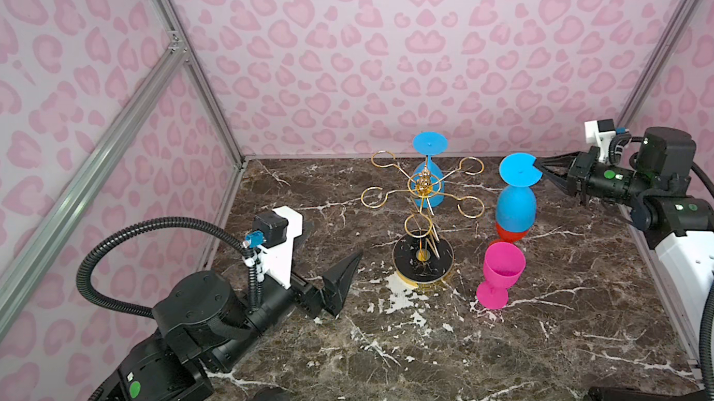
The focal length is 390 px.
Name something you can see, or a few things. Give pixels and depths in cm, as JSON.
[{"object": "aluminium frame strut diagonal", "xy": [16, 282], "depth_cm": 53.2}]
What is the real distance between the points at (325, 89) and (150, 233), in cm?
80.6
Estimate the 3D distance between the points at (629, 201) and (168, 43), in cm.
102.6
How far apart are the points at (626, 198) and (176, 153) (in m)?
0.982
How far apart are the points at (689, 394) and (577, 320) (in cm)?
46.8
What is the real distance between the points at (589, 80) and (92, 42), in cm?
114.2
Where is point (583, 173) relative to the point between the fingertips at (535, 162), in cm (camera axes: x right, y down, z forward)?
4.2, 2.3, -9.7
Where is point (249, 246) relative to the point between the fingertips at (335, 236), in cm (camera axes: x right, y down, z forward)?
-6.6, -0.7, -13.8
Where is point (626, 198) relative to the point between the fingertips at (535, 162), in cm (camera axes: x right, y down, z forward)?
10.6, 6.3, -10.3
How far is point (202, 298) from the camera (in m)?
0.370
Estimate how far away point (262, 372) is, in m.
0.826
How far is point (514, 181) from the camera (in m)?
0.693
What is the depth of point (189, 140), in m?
1.020
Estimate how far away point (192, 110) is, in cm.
102.7
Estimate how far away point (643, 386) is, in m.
0.802
